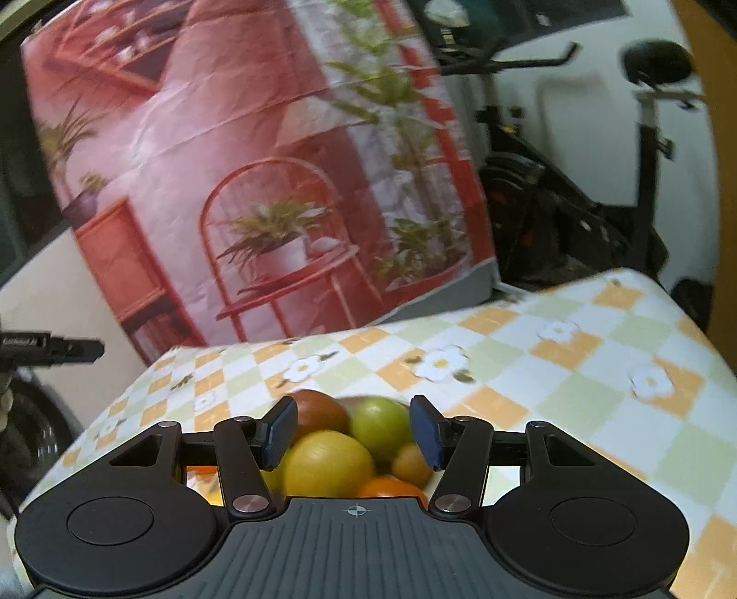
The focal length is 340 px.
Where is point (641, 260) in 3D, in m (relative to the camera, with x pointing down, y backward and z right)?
(-0.178, -0.706, 0.815)

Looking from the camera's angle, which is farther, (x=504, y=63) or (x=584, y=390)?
(x=504, y=63)

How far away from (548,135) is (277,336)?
50.26 inches

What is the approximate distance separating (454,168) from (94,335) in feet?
4.84

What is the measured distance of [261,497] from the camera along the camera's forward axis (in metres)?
0.06

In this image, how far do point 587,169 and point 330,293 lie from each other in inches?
41.81

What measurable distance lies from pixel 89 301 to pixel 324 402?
1.26 m

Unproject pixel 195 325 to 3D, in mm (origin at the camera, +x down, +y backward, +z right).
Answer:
(7, -923, -457)

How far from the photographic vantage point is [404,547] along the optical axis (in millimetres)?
48

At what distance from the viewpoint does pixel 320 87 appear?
83.4cm

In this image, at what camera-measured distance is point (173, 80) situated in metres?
0.68

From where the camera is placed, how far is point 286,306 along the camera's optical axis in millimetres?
1008

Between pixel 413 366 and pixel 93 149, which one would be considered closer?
pixel 413 366

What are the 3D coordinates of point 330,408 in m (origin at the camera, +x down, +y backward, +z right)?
(0.064, -0.252, -0.017)

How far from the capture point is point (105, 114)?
2.088 ft

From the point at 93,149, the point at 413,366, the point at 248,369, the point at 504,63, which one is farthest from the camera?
the point at 504,63

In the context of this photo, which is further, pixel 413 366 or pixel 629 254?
pixel 629 254

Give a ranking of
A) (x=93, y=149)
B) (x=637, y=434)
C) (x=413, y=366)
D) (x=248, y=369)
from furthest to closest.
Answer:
(x=93, y=149) > (x=248, y=369) > (x=413, y=366) > (x=637, y=434)

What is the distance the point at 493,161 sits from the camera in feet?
3.51

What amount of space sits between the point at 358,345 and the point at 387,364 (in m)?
0.07

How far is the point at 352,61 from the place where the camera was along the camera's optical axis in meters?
0.83

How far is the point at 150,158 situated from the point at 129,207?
0.14 metres

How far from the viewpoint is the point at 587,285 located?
341 mm
